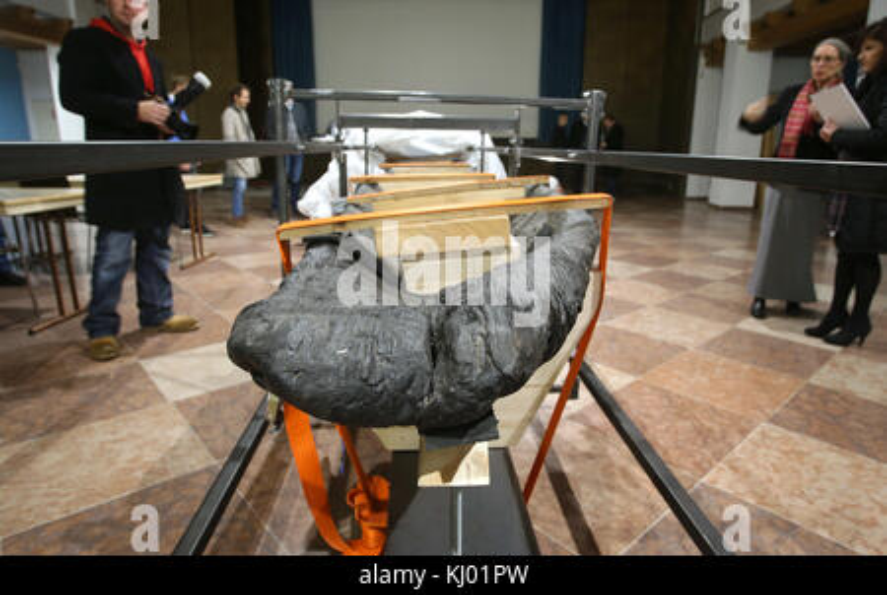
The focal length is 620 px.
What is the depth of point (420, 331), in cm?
109.5
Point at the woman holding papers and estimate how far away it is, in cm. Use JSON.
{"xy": [793, 201], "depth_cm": 361.8}
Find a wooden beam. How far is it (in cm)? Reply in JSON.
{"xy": [436, 215], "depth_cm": 130.2}
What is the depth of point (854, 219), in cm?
308.2
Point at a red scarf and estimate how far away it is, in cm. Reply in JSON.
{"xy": [799, 121], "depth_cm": 335.1}
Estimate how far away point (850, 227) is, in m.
3.11
